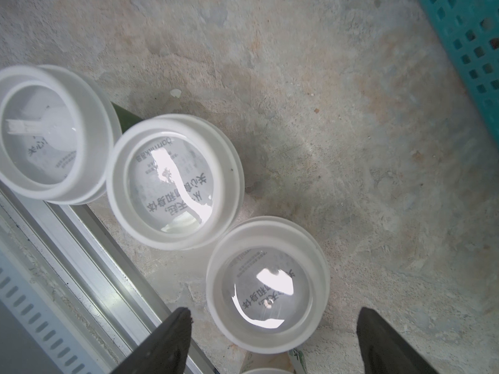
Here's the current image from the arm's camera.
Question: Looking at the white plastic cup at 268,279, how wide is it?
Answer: 7.1 centimetres.

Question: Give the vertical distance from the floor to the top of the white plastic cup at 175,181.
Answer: 8.0 centimetres.

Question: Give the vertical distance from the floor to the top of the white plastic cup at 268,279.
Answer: 7.8 centimetres.

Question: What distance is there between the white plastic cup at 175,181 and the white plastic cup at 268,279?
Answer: 7.4 centimetres.

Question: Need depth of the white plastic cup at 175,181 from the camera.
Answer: 11.9 centimetres.

